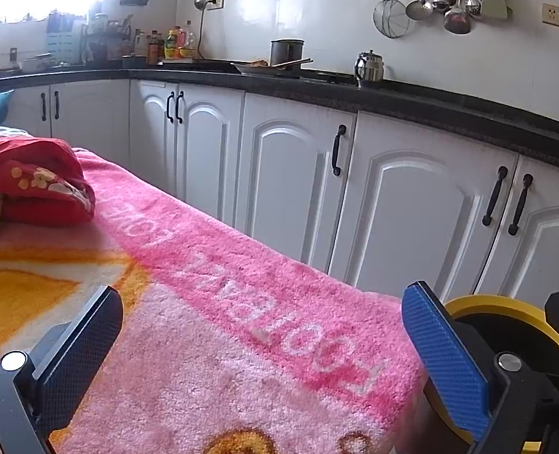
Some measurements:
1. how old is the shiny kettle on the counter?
can't tell from a photo
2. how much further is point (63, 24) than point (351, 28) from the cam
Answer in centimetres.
Roughly 21.0 cm
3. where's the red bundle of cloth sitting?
It's on top of the pink blanket, at the left.
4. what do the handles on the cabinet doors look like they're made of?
black metal, by the look
